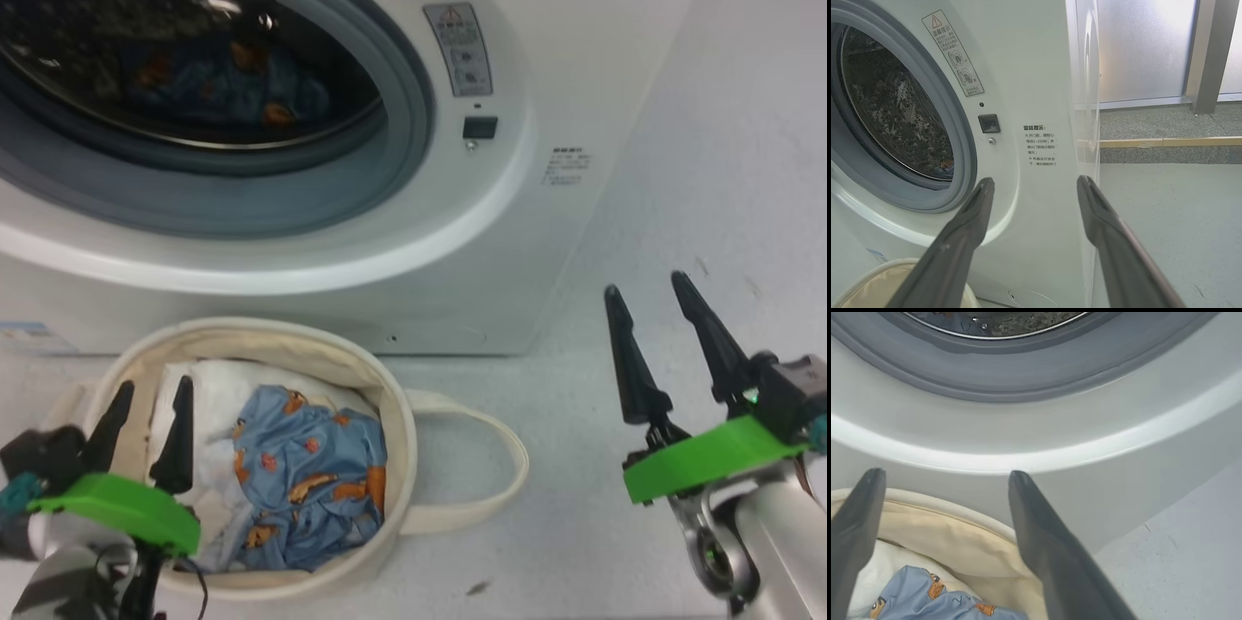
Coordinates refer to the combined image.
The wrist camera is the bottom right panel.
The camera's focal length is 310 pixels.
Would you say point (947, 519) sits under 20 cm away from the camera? no
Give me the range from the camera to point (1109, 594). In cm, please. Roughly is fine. Estimated at 7 cm.
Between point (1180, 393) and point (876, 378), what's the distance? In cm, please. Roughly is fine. Close to 26 cm.
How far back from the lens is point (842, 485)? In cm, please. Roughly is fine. 29 cm, roughly.
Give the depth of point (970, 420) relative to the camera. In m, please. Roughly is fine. Looks like 0.29 m.
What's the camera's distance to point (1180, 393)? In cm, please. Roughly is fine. Looks like 30 cm.
